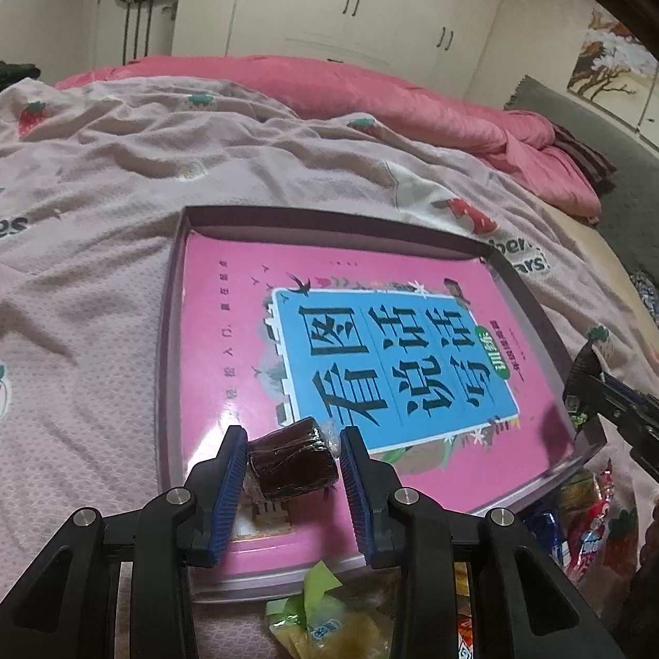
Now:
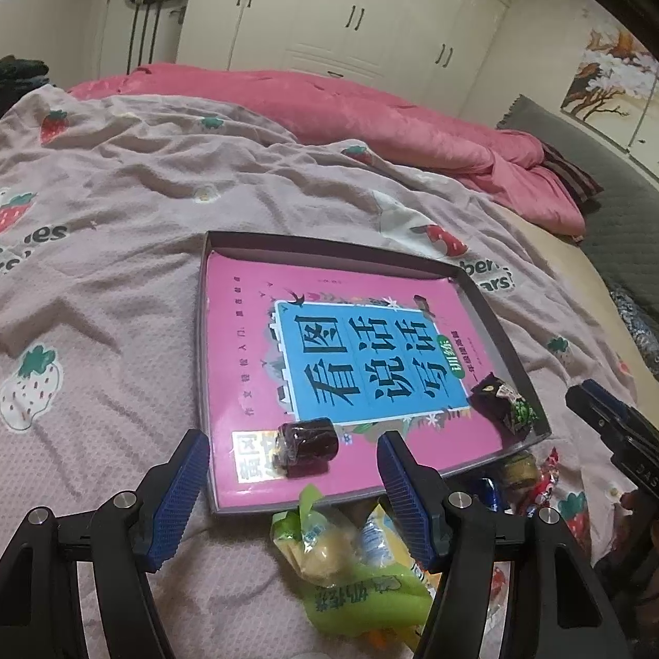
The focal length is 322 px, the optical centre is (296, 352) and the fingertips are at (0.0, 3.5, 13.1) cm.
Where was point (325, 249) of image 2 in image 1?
[334, 224]
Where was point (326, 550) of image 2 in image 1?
[341, 649]
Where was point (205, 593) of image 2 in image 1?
out of view
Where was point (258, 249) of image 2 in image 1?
[249, 226]
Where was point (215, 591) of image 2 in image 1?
out of view
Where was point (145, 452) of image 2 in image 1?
[95, 502]
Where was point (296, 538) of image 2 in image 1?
[300, 625]
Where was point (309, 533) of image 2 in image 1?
[319, 629]
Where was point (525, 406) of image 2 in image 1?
[579, 409]
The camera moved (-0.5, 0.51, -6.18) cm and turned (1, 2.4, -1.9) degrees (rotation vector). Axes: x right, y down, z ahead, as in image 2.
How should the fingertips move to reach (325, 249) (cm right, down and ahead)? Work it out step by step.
Same point in image 1: (334, 224)
Lens distortion: too large to triangulate
Estimated depth ~ 30.2 cm
Right of the camera ~ 2.8 cm
Down from the camera ~ -10.0 cm
Offset = (right, down, depth) - fingertips = (2.8, -10.0, 30.2) - (0.0, 3.5, 13.1) = (2.8, -13.5, 17.1) cm
Between the fingers? no
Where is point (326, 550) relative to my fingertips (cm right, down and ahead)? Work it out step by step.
Same point in image 1: (341, 649)
Lens distortion: too large to triangulate
Estimated depth ~ 13.2 cm
Right of the camera ~ 1.4 cm
Down from the camera ~ 9.4 cm
Offset = (right, down, depth) - fingertips = (1.4, 9.4, 13.2) - (0.0, 3.5, 13.1) = (1.4, 5.9, 0.1) cm
Between the fingers? no
